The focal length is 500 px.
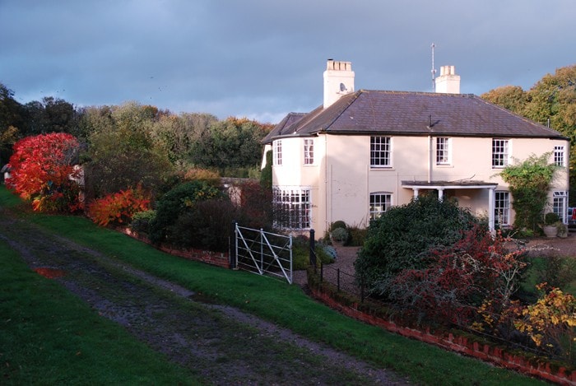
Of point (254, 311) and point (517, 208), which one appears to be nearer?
point (254, 311)

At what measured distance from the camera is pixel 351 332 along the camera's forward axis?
8.72m

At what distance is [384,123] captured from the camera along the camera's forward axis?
81.8ft

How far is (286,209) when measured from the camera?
23.5 m

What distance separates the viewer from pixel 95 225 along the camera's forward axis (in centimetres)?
2292

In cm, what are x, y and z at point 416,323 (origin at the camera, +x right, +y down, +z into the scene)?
(222, 226, 869)

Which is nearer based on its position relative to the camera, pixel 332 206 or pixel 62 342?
pixel 62 342

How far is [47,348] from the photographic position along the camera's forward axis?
7164 millimetres

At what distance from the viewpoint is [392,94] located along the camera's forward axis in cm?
2719

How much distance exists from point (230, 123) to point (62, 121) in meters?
17.5

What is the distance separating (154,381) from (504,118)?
83.5ft

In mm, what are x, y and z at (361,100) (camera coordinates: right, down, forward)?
(3819, -4779, 26109)

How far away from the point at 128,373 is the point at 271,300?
4750mm

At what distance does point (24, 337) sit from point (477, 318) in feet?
24.2

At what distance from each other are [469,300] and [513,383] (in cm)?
263

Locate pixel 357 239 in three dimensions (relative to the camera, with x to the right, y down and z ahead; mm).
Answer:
(3193, 2154, 23125)

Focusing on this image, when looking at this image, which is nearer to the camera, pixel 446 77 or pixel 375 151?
pixel 375 151

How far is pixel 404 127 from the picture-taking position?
2488 centimetres

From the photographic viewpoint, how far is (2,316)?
28.0 ft

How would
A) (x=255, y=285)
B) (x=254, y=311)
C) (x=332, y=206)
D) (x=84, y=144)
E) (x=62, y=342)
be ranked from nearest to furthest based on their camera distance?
(x=62, y=342)
(x=254, y=311)
(x=255, y=285)
(x=332, y=206)
(x=84, y=144)

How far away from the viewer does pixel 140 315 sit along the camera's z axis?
977 centimetres

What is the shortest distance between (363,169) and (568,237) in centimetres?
1148

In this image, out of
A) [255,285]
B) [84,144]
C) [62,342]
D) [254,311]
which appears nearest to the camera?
[62,342]
